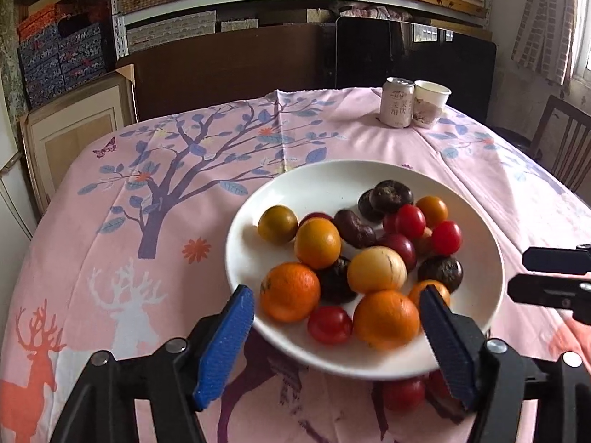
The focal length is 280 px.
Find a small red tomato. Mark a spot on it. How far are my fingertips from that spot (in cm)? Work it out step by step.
Where the fingertips would meet: at (335, 292), depth ≈ 13.1 cm
Small red tomato: at (329, 324), depth ≈ 18.5 cm
Ahead = object depth - fingertip depth = 18.5 - 13.1 = 5.4 cm
Right of the fingertips ≈ -0.4 cm
Down from the fingertips ≈ 3.8 cm
Total distance = √(ahead² + right² + down²) = √(5.4² + (-0.4)² + 3.8²) = 6.6 cm
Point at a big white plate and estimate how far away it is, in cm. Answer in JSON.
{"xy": [487, 288], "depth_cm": 22.2}
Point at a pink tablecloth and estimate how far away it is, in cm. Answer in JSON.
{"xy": [156, 201], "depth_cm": 31.9}
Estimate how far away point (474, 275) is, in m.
0.245
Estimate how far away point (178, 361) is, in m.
0.065
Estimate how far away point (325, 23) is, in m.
1.021
